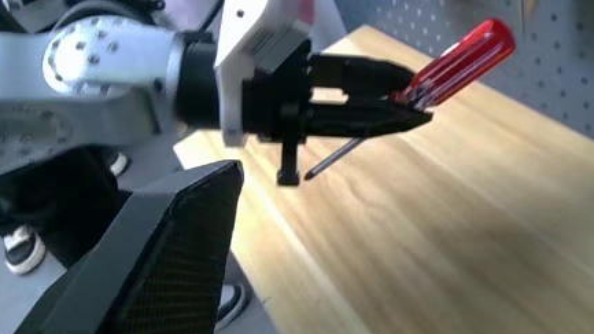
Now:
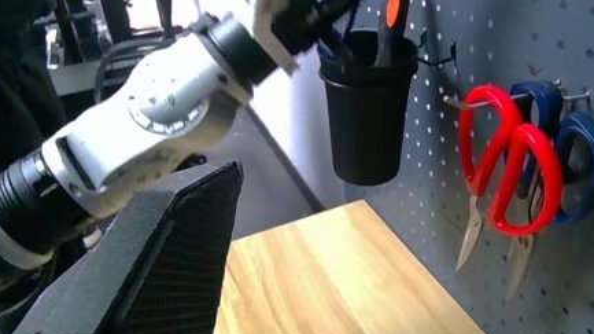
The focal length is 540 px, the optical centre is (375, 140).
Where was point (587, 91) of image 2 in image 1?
out of view
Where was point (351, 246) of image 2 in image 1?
hidden
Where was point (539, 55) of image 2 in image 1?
out of view
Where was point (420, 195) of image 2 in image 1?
out of view
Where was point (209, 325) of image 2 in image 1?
on the gripper
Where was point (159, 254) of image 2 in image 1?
on the gripper
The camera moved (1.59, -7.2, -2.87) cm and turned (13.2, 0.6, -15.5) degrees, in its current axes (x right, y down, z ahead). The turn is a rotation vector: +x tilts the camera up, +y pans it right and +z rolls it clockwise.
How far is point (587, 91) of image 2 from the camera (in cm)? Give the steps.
Same point in image 1: out of view, so can't triangulate
Depth: about 31.8 cm
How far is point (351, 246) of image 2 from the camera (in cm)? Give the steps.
Same point in image 1: hidden, so can't triangulate
Depth: about 69.0 cm
